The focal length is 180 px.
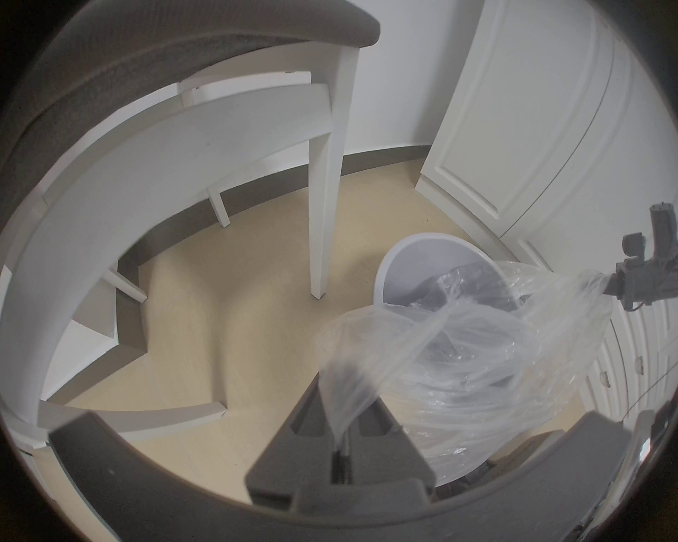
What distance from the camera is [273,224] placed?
0.526 m

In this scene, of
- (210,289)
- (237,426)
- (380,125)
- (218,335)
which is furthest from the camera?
(380,125)

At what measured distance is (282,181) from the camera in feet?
1.833

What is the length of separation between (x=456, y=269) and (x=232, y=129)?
1.003 ft

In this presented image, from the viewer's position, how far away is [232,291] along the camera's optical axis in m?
0.404

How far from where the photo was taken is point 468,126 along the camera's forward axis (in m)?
0.407

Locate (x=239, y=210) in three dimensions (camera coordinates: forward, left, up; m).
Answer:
(0.528, 0.319, 0.198)

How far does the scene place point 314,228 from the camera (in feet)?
0.771

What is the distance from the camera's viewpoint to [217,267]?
1.413 ft

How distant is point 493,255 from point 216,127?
2.684 feet

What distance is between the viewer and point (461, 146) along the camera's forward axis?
0.468 m

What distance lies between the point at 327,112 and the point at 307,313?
0.368 metres

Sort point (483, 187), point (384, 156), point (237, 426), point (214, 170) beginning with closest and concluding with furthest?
1. point (214, 170)
2. point (237, 426)
3. point (483, 187)
4. point (384, 156)

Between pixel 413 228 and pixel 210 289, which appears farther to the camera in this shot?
pixel 413 228

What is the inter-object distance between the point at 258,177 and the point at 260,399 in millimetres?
582

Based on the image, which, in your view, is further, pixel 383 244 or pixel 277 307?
pixel 383 244

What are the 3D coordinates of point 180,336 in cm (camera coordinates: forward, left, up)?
(32.8, 36.6, -15.1)

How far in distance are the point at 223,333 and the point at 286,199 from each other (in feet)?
1.514

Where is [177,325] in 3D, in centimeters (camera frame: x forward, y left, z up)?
(33.8, 38.5, -12.9)

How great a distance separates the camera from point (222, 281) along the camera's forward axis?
41.4 cm

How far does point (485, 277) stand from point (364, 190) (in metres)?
0.573

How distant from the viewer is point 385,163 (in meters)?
0.798

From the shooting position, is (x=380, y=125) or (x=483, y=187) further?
(x=380, y=125)
